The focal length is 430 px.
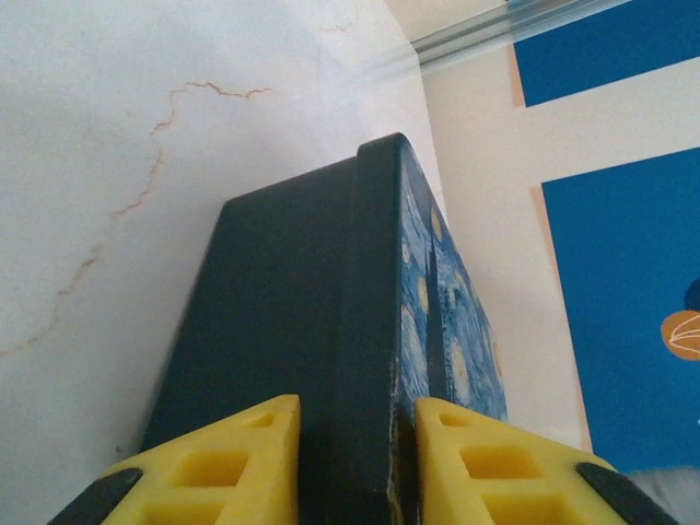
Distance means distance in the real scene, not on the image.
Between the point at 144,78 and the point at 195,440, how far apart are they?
12.6 cm

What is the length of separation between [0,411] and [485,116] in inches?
26.18

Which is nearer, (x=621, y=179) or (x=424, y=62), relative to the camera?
(x=621, y=179)

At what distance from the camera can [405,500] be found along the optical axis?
7.8cm

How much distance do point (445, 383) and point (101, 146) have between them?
0.123 m

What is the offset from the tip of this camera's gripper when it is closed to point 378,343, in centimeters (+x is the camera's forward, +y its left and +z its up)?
(0.1, -0.5, 1.7)

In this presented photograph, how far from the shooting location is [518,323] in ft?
2.024

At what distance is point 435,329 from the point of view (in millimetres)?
128

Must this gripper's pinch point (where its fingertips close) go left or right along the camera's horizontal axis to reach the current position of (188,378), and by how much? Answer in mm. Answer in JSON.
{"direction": "left", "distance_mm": 49}

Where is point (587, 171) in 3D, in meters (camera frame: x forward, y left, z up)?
(0.587, -0.326, 0.125)

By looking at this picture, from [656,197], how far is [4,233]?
666 mm

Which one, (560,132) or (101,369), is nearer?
(101,369)

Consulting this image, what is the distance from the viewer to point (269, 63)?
0.225 metres

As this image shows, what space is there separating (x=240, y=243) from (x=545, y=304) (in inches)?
21.76

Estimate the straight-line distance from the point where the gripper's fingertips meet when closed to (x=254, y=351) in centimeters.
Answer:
3.9

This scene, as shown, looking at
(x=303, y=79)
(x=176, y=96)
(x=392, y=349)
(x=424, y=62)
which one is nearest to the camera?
(x=392, y=349)

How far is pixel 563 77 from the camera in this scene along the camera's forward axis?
1.972 ft

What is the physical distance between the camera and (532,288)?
61.1 cm

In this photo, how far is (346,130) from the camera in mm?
308

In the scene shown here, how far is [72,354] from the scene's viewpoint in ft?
0.355

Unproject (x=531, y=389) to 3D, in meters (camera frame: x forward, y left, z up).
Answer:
(0.608, -0.256, -0.182)

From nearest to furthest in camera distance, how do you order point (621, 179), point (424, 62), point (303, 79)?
point (303, 79) < point (621, 179) < point (424, 62)

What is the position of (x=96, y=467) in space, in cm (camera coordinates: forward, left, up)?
(10.9, 6.5, -5.3)

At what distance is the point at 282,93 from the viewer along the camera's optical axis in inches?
9.18

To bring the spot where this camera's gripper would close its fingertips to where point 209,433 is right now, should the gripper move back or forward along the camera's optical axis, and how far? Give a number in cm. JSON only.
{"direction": "back", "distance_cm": 1.8}

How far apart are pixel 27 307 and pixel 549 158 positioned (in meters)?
0.640

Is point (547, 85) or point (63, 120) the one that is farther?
point (547, 85)
